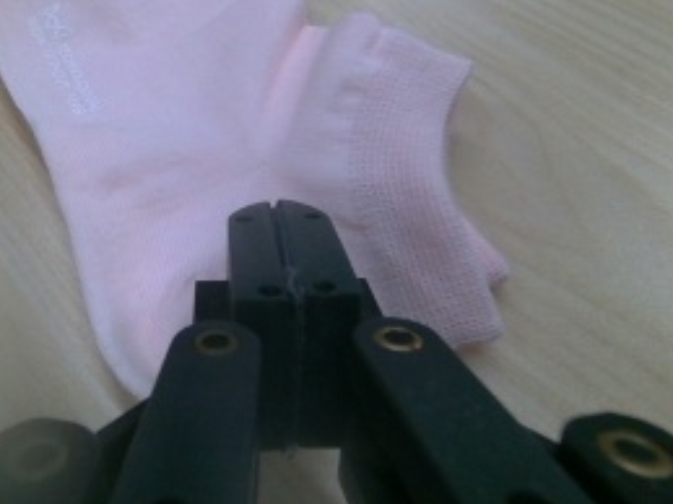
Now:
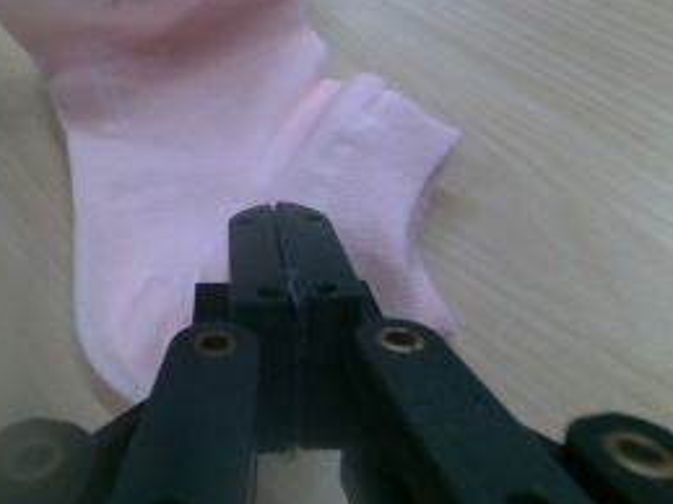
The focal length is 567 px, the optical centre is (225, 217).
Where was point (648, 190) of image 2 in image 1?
[624, 123]
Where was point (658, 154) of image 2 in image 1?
[638, 86]
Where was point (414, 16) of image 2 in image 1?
out of view
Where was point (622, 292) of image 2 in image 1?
[588, 226]
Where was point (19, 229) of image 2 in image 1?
out of view
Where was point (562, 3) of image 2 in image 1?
out of view
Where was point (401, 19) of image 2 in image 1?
out of view
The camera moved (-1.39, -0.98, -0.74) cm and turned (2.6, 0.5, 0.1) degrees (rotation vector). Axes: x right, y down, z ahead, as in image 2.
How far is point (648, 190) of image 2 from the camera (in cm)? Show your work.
Match in image 1: (624, 123)
Lens distortion: small
Corrected for the turn = (624, 123) rotated by (-2.6, -0.5, -0.1) degrees = (614, 149)
Parallax in y = 149 - 190 = -41 px
Pixels from centre = 149 - 217 = -68 px
Depth = (focal length * move down - pixels from centre * move ahead) / parallax = (567 * (-0.98) - (-68) * (-0.74)) / (-41) = (-555.66 - 50.32) / (-41) = -605.98 / (-41) = 14.8 cm
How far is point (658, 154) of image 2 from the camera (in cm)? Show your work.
Match in image 1: (638, 86)
Lens distortion: small
Corrected for the turn = (638, 86) rotated by (-2.6, -0.5, -0.1) degrees = (626, 113)
Parallax in y = 113 - 154 = -41 px
Pixels from centre = 113 - 217 = -104 px
Depth = (focal length * move down - pixels from centre * move ahead) / parallax = (567 * (-0.98) - (-104) * (-0.74)) / (-41) = (-555.66 - 76.96) / (-41) = -632.62 / (-41) = 15.4 cm
